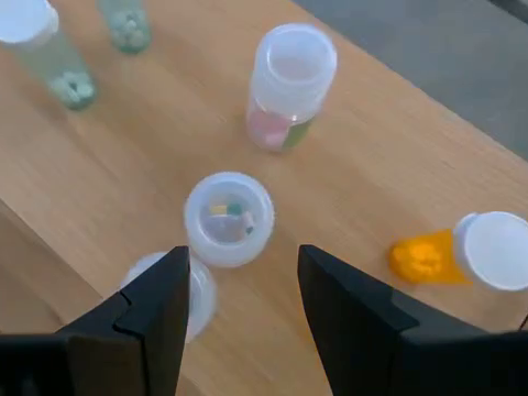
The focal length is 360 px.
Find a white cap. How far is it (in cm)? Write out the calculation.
Position in the image: (501, 254)
Endpoints: (499, 212), (499, 288)
Span in pixels = 288 - 212 = 76 px
Actual span ≈ 2.5 cm
Depth = focal length × actual span / span in pixels = 360 × 2.5 / 76 = 11.8 cm
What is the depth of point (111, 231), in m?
0.183
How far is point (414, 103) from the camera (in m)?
0.194
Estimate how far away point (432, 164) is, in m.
0.186
